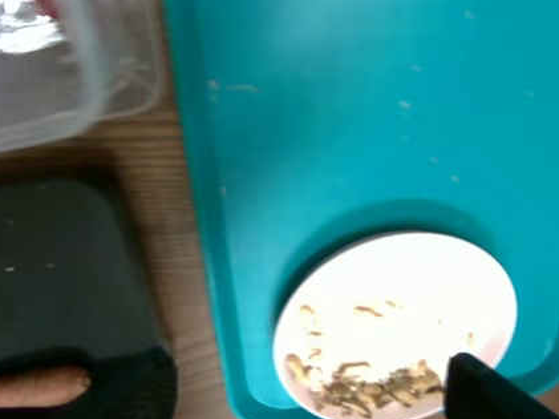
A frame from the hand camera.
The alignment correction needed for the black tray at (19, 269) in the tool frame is 19 cm left and 8 cm down.
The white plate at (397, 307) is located 25 cm from the end effector's fingertips.
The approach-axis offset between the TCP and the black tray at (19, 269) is 17 cm.
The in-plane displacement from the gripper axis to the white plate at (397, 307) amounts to 7 cm right and 14 cm down.
